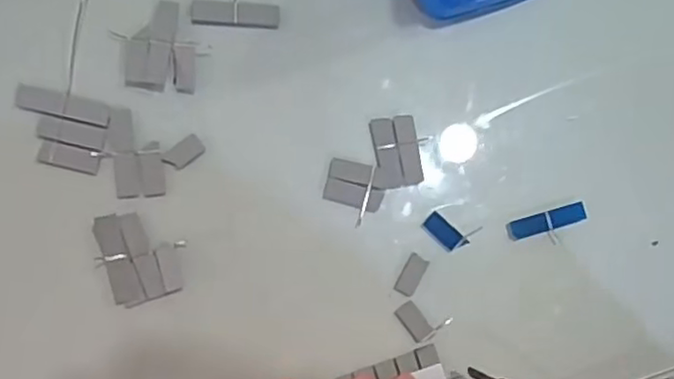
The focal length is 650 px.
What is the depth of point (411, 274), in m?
0.308
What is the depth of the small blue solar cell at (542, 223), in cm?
31.8
